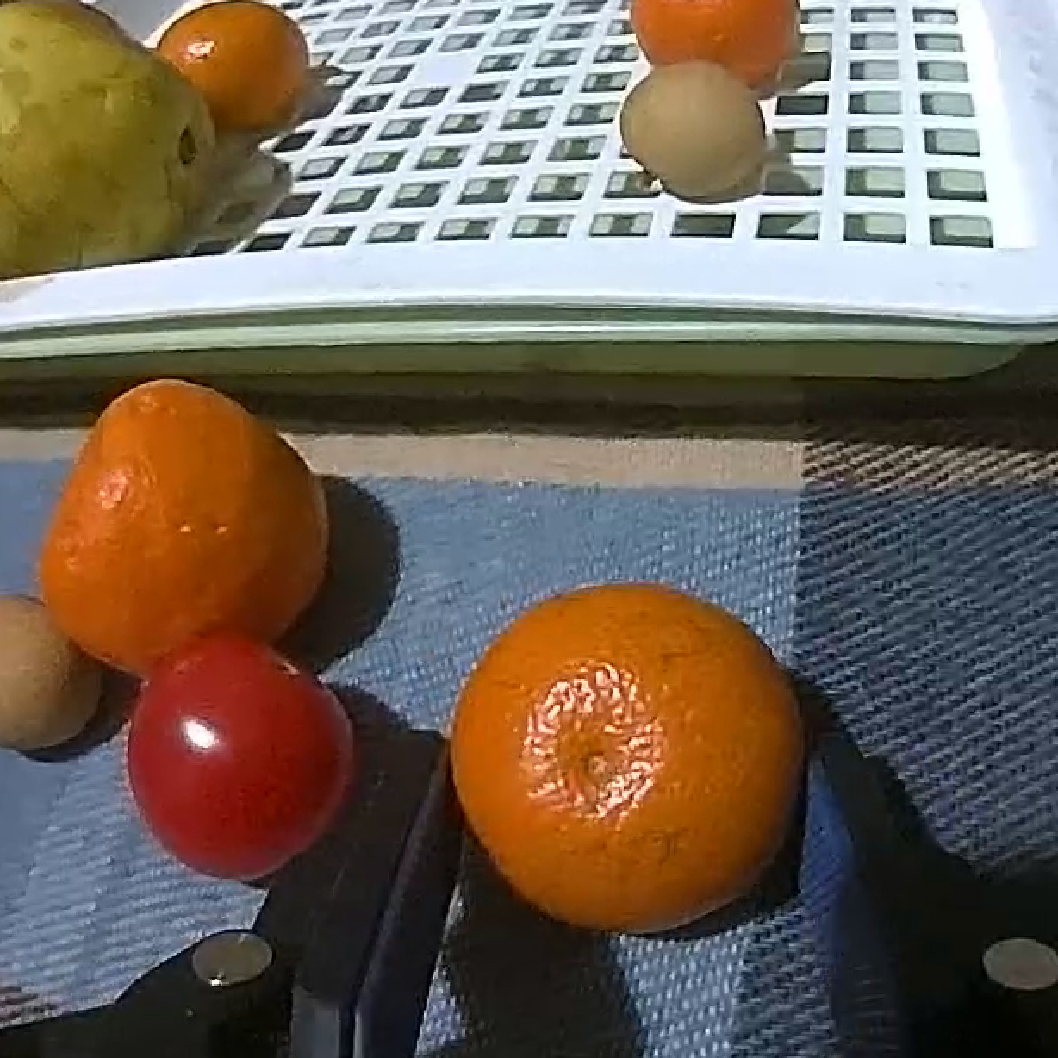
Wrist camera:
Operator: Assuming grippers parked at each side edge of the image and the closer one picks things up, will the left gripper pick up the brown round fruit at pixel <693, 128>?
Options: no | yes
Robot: no
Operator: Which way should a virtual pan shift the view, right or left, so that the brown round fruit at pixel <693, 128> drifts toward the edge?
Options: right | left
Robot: left
